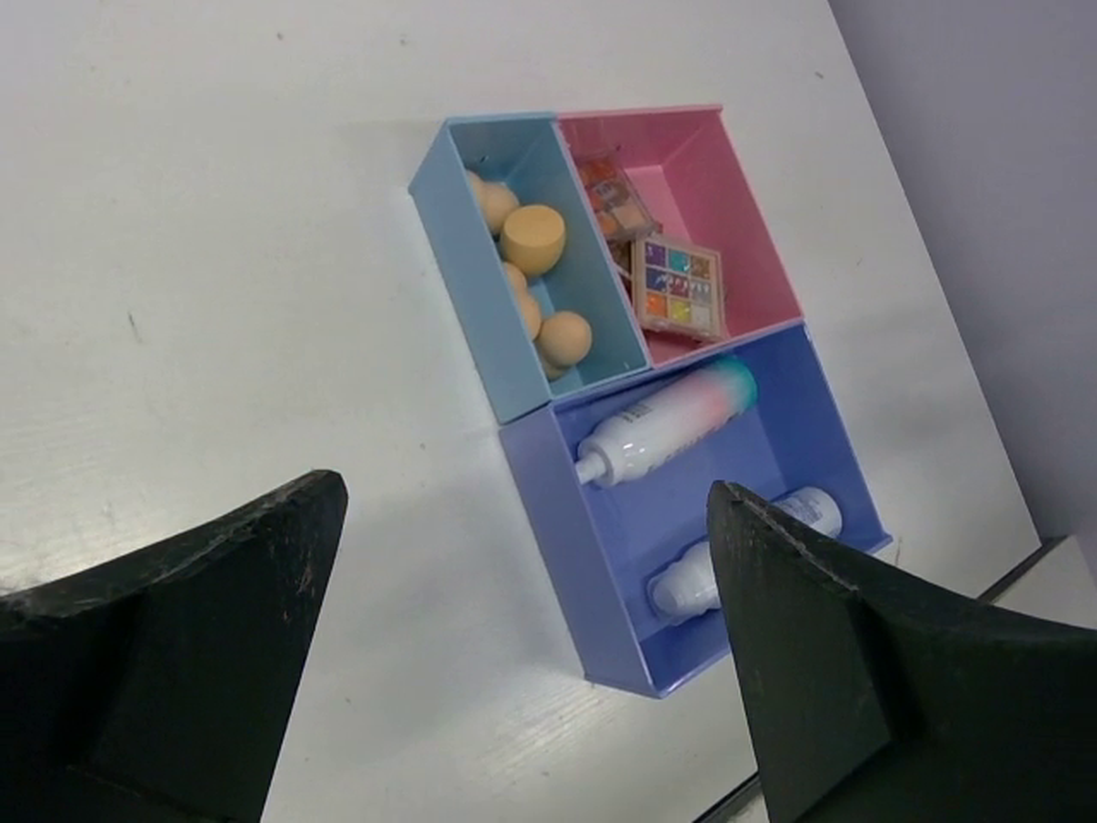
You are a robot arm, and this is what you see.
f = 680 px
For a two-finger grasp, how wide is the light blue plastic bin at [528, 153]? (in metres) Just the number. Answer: 0.098
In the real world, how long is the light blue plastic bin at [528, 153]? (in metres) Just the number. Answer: 0.179
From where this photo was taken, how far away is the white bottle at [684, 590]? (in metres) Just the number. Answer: 0.421
